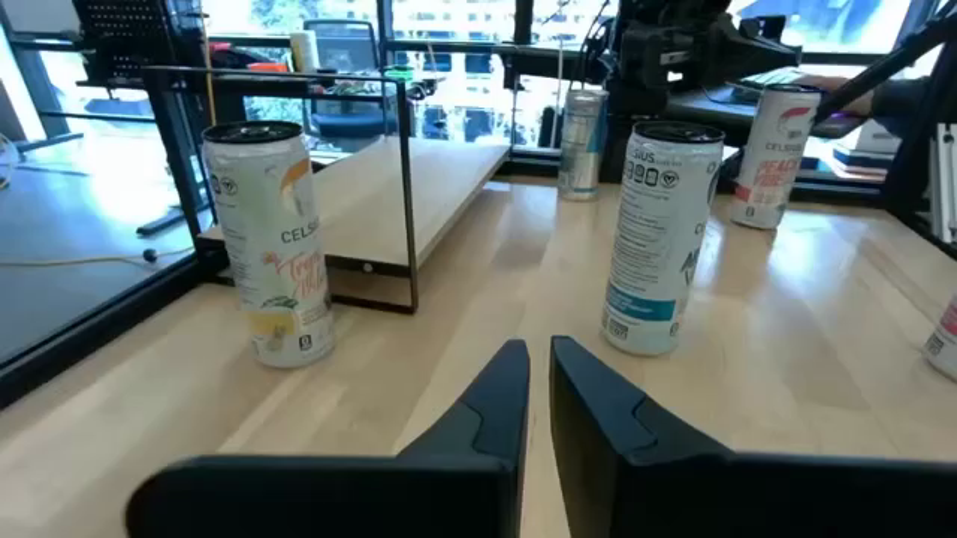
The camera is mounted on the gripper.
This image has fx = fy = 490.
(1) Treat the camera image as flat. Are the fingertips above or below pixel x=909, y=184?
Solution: below
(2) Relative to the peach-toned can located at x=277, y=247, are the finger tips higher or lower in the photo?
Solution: lower
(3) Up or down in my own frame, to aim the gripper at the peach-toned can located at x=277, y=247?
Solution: down
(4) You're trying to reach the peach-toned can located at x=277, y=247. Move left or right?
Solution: left
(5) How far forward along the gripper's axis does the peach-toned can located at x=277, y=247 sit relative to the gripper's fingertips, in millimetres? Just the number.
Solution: 174
